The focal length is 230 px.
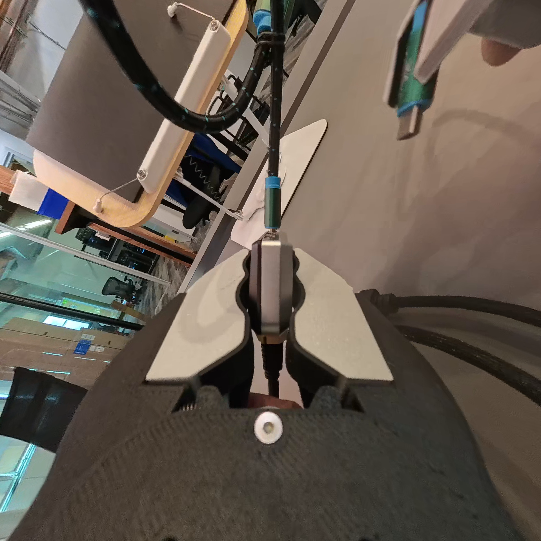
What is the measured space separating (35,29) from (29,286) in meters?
3.98

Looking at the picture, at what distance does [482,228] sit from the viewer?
13.6 cm

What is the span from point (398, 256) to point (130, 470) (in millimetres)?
184

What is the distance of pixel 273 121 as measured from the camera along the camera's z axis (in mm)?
126

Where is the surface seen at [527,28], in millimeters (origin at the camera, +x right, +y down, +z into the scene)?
(109, -103, 96)

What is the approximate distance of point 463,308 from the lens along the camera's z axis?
0.12m

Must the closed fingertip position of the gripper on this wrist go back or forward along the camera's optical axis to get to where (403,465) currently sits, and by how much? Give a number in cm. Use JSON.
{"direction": "back", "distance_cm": 9.9}

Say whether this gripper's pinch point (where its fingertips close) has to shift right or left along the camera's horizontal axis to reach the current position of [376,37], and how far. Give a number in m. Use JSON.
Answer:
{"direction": "right", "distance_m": 0.149}

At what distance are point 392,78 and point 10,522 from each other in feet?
18.03

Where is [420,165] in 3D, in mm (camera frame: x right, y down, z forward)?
(123, -86, 185)

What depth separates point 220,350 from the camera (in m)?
0.07

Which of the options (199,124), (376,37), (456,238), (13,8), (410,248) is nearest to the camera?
(199,124)

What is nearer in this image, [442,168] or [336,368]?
[336,368]

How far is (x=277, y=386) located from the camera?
0.12m

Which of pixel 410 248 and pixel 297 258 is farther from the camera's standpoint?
pixel 410 248

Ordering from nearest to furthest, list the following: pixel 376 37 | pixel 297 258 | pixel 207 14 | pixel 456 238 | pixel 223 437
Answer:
pixel 223 437 < pixel 297 258 < pixel 456 238 < pixel 207 14 < pixel 376 37

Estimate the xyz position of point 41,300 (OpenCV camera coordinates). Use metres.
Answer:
(-4.353, 0.565, 4.316)

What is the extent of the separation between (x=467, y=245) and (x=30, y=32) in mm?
5266

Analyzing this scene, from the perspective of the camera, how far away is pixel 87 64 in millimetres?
333

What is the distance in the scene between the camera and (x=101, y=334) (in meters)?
3.34

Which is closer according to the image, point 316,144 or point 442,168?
point 442,168

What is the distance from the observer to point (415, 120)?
9.0 cm

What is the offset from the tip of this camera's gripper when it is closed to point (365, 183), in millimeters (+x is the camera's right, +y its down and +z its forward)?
(95, -77, 85)

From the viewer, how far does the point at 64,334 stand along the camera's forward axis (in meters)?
3.01

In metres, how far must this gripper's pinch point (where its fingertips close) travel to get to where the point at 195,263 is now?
0.52

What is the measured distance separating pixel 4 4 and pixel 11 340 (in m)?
3.77

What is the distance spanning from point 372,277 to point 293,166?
25.7 centimetres
